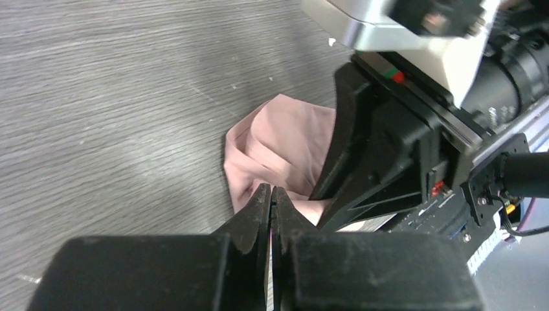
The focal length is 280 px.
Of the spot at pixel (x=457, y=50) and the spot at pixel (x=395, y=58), the spot at pixel (x=457, y=50) is higher.
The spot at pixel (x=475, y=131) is 0.14m above the tabletop.
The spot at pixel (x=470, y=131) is 0.14m above the tabletop.
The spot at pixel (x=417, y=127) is 0.13m above the tabletop.
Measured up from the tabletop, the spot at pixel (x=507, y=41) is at 0.14m.
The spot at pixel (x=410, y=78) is 0.12m above the tabletop.
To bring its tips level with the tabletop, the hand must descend 0.07m.
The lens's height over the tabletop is 0.20m.
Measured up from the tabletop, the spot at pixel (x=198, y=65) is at 0.00m.
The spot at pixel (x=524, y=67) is 0.14m above the tabletop.
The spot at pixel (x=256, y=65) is 0.00m above the tabletop.
